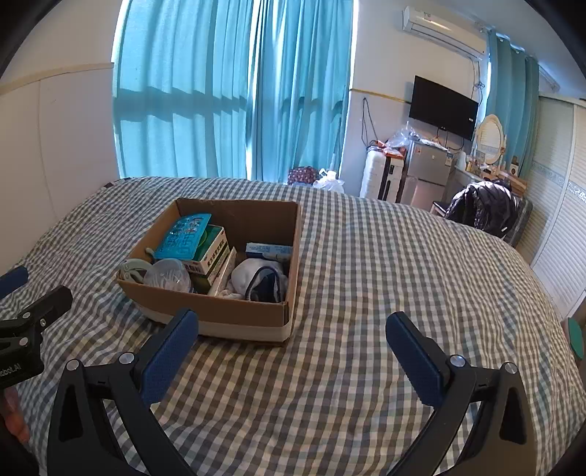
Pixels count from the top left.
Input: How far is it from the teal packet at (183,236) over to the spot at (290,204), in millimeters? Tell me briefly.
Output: About 167 mm, straight-line.
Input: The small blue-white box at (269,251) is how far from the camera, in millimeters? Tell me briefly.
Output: It's 338 mm away.
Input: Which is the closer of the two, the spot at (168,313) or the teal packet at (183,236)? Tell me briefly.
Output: I'd say the spot at (168,313).
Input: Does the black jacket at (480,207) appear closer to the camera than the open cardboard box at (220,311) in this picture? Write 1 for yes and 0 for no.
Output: 0
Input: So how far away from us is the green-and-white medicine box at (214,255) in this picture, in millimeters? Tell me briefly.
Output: The camera is 313 mm from the green-and-white medicine box at (214,255).
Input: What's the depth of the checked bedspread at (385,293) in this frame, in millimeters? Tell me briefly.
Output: Depth: 341 mm.
